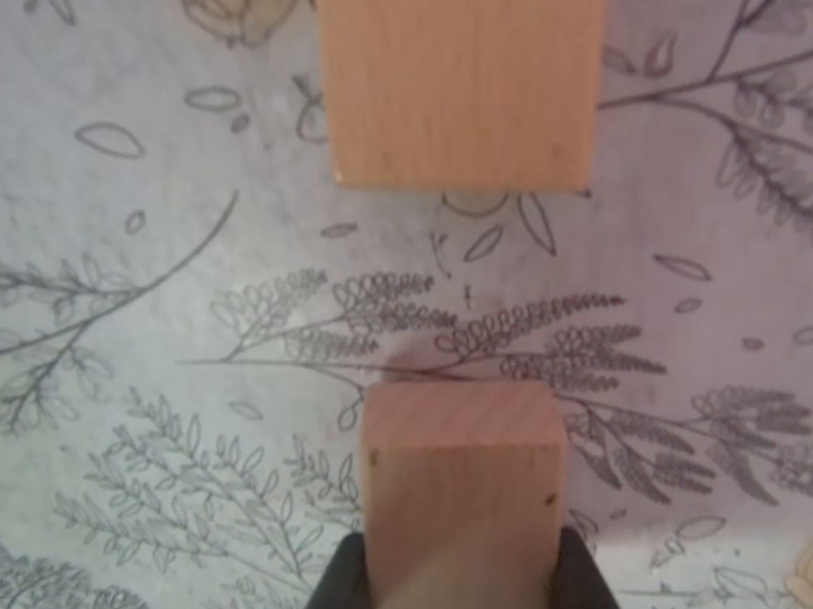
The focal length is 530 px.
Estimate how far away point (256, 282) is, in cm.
8.4
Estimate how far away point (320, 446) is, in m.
0.097
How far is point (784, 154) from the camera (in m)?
0.073
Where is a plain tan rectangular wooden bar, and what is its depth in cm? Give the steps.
Pixel: (463, 477)
Edge pixels: (367, 565), (555, 565)
Span in pixels = 555 − 367 = 188 px
True span ≈ 2.9 cm
Distance = focal length × true span / span in pixels = 530 × 2.9 / 188 = 8.2 cm
